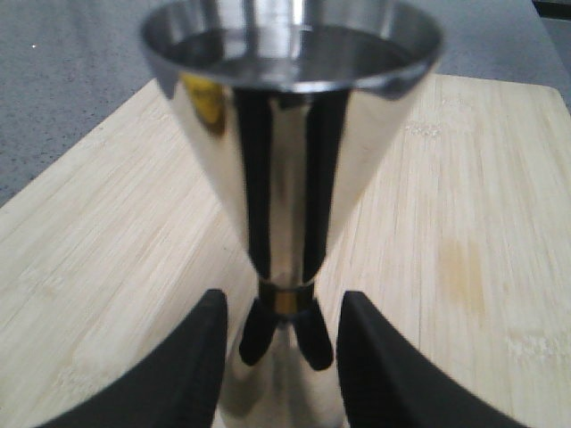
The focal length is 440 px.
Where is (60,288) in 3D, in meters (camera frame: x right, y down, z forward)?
(-0.088, 0.036, 0.173)

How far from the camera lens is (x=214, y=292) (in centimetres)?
10.8

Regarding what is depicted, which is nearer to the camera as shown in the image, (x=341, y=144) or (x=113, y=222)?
(x=341, y=144)

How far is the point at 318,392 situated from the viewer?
11.7cm

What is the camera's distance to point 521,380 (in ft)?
0.48

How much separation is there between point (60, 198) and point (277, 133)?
0.617 feet

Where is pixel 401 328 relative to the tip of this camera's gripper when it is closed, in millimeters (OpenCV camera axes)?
(43, 15, 44)

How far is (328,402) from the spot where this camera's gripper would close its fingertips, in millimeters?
27

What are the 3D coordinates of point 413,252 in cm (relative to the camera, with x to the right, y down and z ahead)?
(5.5, 2.4, 18.9)

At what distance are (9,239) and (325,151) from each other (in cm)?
17.7

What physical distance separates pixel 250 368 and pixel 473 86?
0.27m

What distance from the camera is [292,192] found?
68mm

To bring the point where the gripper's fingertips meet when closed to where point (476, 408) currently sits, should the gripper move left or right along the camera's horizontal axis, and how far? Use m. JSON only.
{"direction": "right", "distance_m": 0.030}

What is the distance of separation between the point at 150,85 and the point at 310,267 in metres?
0.26

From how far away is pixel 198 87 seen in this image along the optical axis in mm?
60

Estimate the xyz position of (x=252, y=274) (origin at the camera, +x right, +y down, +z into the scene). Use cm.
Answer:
(-1.4, 3.2, 18.0)

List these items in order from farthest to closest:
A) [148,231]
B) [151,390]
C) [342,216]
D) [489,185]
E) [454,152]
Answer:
[454,152], [489,185], [148,231], [342,216], [151,390]

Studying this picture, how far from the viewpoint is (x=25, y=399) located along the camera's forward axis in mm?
139

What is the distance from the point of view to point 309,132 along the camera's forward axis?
0.06 m

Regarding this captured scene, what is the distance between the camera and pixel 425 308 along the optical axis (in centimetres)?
16.8

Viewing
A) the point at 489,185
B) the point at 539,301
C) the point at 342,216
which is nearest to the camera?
the point at 342,216

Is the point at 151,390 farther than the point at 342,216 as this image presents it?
No

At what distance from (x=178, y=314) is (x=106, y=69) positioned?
0.27m

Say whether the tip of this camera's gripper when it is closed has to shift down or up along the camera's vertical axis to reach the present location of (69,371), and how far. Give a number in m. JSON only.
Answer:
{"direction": "down", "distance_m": 0.025}

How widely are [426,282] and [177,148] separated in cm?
15.1

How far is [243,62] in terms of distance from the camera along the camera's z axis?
0.10 meters

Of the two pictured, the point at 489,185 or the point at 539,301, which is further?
the point at 489,185
